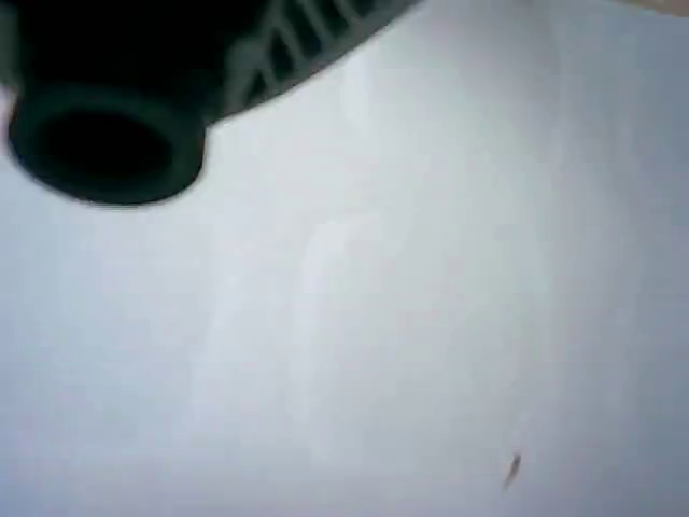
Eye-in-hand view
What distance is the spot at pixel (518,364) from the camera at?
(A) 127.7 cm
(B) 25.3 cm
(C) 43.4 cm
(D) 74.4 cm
(B) 25.3 cm
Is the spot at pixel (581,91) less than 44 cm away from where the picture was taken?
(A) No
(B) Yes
(B) Yes
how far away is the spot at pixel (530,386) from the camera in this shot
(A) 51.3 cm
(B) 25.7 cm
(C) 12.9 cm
(B) 25.7 cm
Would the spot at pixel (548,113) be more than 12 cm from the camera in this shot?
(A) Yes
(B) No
(A) Yes
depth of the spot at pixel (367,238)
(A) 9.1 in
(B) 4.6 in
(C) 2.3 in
(A) 9.1 in
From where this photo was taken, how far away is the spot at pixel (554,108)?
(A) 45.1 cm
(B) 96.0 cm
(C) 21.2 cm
(C) 21.2 cm
